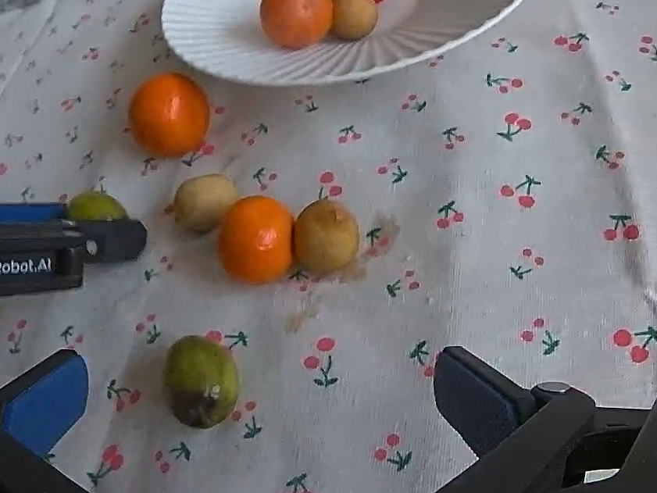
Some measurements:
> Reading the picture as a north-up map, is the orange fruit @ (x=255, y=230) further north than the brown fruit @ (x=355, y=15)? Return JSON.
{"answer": "no"}
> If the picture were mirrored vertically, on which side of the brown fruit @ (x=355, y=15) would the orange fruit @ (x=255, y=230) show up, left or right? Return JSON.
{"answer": "left"}
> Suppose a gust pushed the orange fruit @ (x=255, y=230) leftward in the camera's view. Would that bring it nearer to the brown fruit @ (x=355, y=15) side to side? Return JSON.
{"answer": "no"}
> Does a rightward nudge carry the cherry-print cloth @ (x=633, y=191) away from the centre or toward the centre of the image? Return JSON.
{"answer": "away from the centre"}
